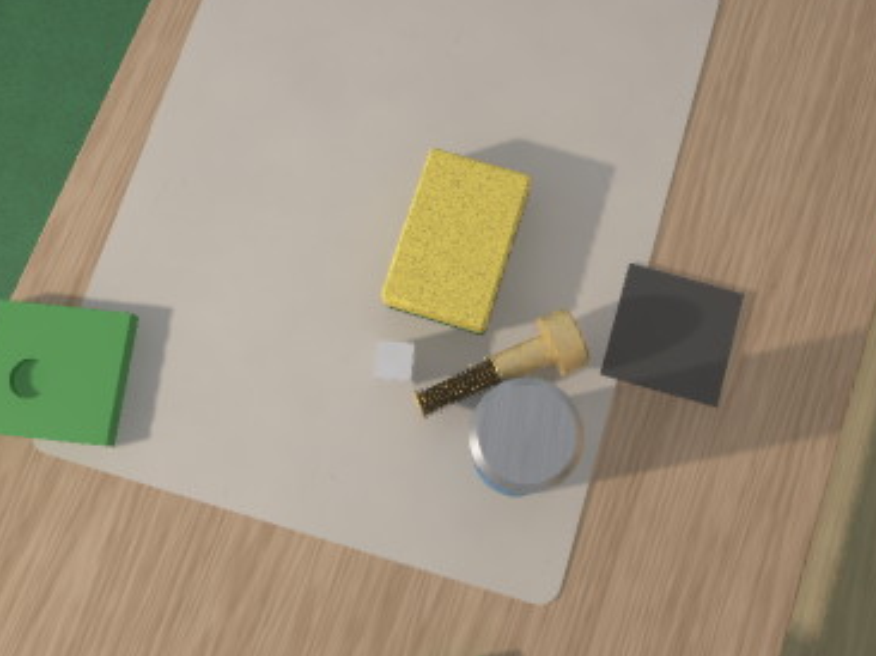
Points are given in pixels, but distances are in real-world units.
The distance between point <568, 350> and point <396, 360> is 10.2 centimetres.
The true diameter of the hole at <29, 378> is 2.5 centimetres.
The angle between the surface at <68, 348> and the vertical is 90°.
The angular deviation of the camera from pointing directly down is 12°.
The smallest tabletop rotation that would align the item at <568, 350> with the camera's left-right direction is 23°.
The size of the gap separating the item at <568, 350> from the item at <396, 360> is 0.6 centimetres.
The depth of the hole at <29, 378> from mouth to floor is 0.5 centimetres.
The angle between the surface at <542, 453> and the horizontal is 0°.
